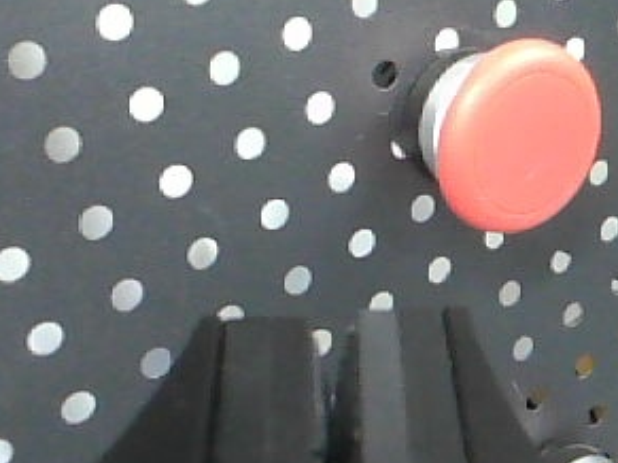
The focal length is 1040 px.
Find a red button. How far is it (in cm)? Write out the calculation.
Location: (517, 143)
Edge pixels: (475, 226), (563, 49)
Size in the image = √((563 - 475)² + (226 - 49)²) = 198 px
Real size ≈ 3.9 cm
Depth = focal length × real size / size in the image = 1040 × 3.9 / 198 = 20.5 cm
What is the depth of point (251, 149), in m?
0.209
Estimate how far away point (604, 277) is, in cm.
27.1
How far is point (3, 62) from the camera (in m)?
0.181
